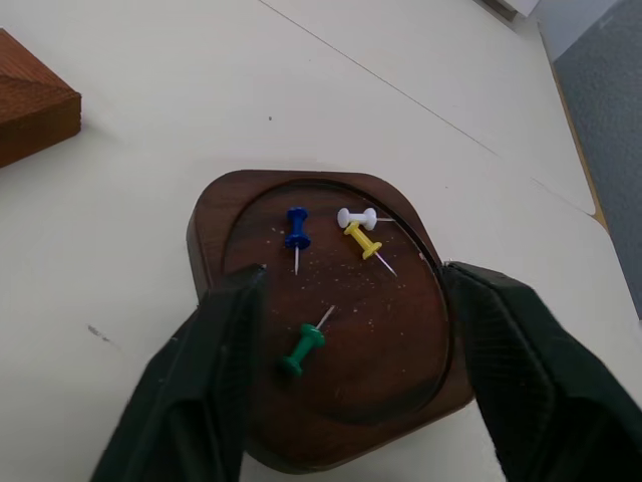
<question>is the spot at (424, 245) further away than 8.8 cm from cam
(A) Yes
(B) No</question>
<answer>A</answer>
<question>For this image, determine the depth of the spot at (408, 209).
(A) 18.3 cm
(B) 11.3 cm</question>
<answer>A</answer>
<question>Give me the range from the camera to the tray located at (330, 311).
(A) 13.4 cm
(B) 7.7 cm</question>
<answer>A</answer>
